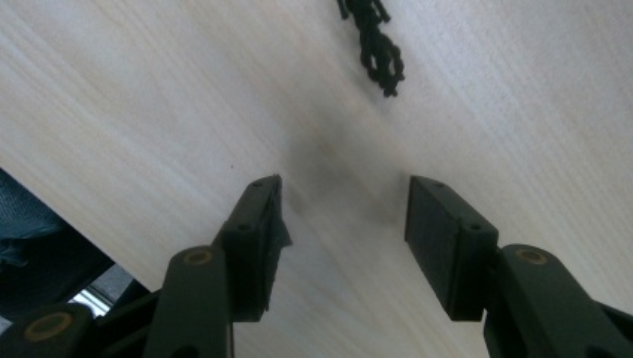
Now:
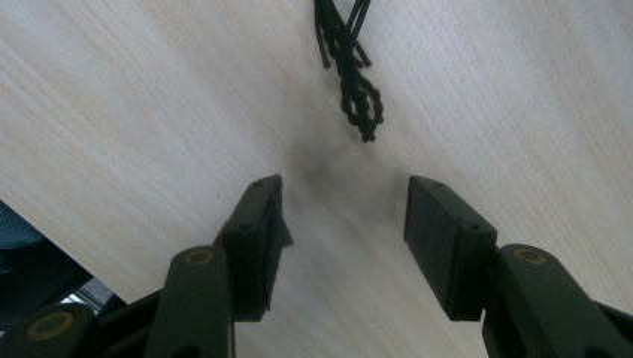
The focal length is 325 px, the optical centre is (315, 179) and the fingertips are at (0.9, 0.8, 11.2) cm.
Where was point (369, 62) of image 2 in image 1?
[388, 16]
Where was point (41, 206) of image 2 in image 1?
[53, 183]
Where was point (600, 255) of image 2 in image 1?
out of view
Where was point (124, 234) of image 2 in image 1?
[141, 215]
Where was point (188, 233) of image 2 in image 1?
[197, 221]
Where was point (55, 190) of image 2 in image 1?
[67, 166]
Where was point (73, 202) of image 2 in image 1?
[87, 179]
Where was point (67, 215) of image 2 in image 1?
[80, 192]
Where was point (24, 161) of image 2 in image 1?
[35, 136]
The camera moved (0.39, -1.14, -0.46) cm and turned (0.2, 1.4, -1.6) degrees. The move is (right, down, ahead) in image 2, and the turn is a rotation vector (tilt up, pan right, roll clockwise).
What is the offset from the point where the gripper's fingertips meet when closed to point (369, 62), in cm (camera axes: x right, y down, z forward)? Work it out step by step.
Match in image 1: (388, 16)
Lens distortion: small
Corrected for the turn = (388, 16) rotated by (-0.2, -1.4, 1.6) degrees = (384, 20)
Shift in y = 20 - 62 = -42 px
Pixels from centre = 20 - 179 = -159 px
Depth = (focal length * move down - pixels from centre * move ahead) / shift = (325 * (-1.14) - (-159) * (-0.46)) / (-42) = (-370.5 - 73.14) / (-42) = -443.64 / (-42) = 10.6 cm
Right of the camera = (x - centre x) * depth / focal length = (369 - 315) * 10.6 / 325 = 1.8 cm
Down from the camera = (y - centre y) * depth / focal length = (62 - 179) * 10.6 / 325 = -3.8 cm
From the fingertips = (right, down, depth) - fingertips = (1.8, -3.8, 10.6) - (0.9, 0.8, 11.2) = (0.9, -4.6, -0.6) cm
If I closed now, would that point be between the fingertips? no
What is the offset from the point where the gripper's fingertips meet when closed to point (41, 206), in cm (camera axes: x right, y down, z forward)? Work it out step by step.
Match in image 1: (53, 183)
Lens distortion: small
Corrected for the turn = (53, 183) rotated by (-0.2, -1.4, 1.6) degrees = (40, 177)
Shift in y = 177 - 206 = -29 px
Pixels from centre = 177 - 179 = -2 px
Depth = (focal length * move down - pixels from centre * move ahead) / shift = (325 * (-1.14) - (-2) * (-0.46)) / (-29) = (-370.5 - 0.92) / (-29) = -371.42 / (-29) = 12.8 cm
Right of the camera = (x - centre x) * depth / focal length = (41 - 315) * 12.8 / 325 = -10.8 cm
Down from the camera = (y - centre y) * depth / focal length = (206 - 179) * 12.8 / 325 = 1.1 cm
From the fingertips = (right, down, depth) - fingertips = (-10.8, 1.1, 12.8) - (0.9, 0.8, 11.2) = (-11.7, 0.3, 1.6) cm
If I closed now, would that point be between the fingertips? no
